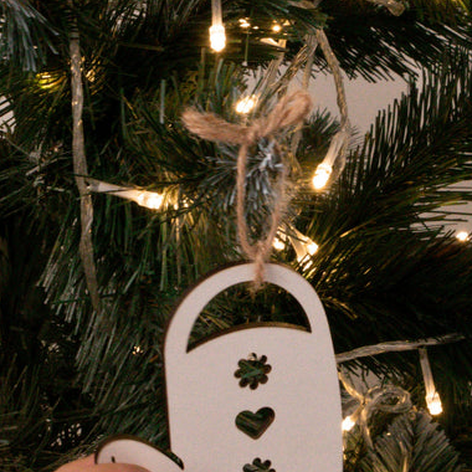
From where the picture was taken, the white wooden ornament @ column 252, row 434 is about 0.529 meters away.
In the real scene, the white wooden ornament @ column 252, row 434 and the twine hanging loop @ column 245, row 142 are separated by 0.107 meters, point to point.
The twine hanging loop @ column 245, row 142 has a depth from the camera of 0.464 meters.
